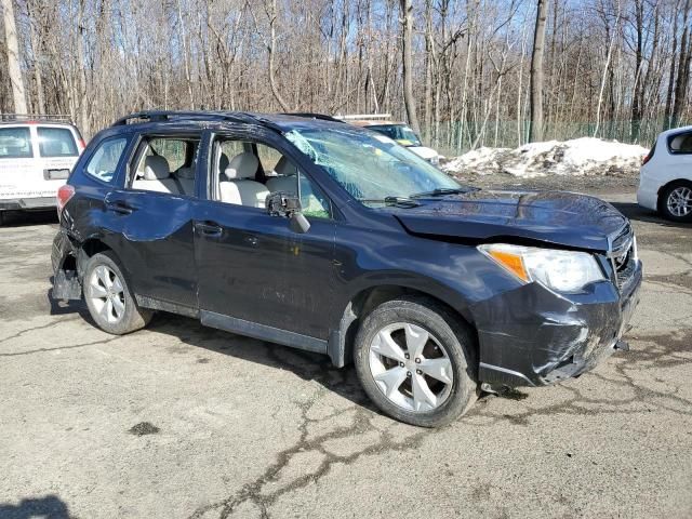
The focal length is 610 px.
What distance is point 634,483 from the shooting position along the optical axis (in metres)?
2.92

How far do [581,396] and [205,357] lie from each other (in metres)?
2.73

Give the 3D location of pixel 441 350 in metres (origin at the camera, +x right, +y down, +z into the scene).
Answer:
(0.53, 0.51, 3.38)

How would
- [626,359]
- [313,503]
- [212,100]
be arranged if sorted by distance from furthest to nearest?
1. [212,100]
2. [626,359]
3. [313,503]

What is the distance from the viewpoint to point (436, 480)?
300cm

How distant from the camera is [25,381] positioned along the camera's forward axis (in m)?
4.32

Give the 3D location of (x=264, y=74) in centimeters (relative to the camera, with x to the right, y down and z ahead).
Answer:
(-460, -1044, 3406)

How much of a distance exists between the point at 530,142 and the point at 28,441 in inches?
876

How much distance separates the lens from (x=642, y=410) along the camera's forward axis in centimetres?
368

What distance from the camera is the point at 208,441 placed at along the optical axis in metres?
3.43

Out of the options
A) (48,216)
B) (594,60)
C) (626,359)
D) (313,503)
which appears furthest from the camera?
(594,60)

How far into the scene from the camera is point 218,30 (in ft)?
101

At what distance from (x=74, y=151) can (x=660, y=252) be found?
32.7ft

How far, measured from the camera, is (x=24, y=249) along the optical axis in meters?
9.28

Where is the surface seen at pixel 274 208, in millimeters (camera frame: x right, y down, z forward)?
(-454, -324, 3822)

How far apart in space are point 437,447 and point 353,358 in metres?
0.77

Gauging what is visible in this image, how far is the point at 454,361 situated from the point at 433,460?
53cm

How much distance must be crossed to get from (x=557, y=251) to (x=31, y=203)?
10.1m

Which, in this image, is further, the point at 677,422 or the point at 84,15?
the point at 84,15

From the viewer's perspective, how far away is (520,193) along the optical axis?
4273mm

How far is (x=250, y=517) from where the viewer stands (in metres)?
2.75
